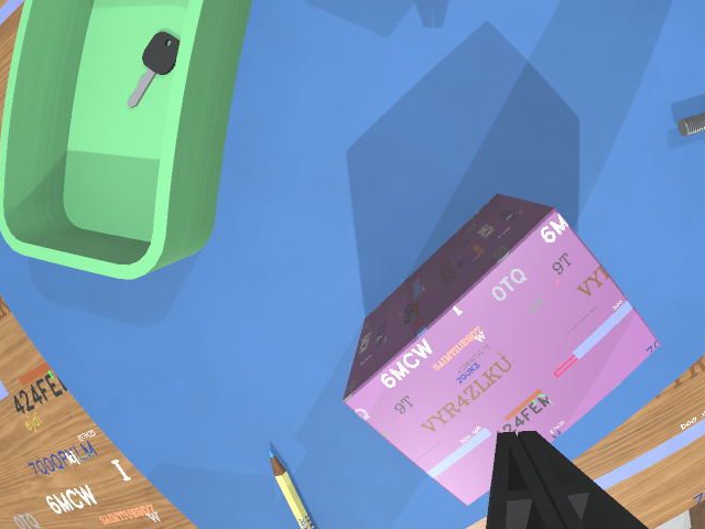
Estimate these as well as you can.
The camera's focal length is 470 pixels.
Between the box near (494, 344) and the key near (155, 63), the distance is 0.224 m.
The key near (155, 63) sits 0.229 m from the camera.
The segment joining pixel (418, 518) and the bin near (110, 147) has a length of 0.298 m.
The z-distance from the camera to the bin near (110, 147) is 0.245 m.
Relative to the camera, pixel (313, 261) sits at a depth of 0.247 m.
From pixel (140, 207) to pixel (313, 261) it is 0.106 m.
